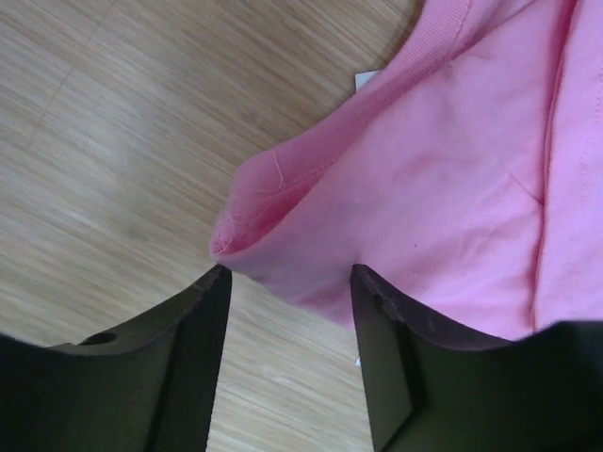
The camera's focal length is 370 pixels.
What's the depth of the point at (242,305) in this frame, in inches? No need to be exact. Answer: 7
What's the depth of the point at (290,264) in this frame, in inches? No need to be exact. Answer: 6
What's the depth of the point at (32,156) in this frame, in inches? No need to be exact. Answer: 6
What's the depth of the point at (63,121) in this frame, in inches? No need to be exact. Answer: 5
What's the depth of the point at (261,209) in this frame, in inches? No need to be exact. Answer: 6
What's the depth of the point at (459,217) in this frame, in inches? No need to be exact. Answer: 6
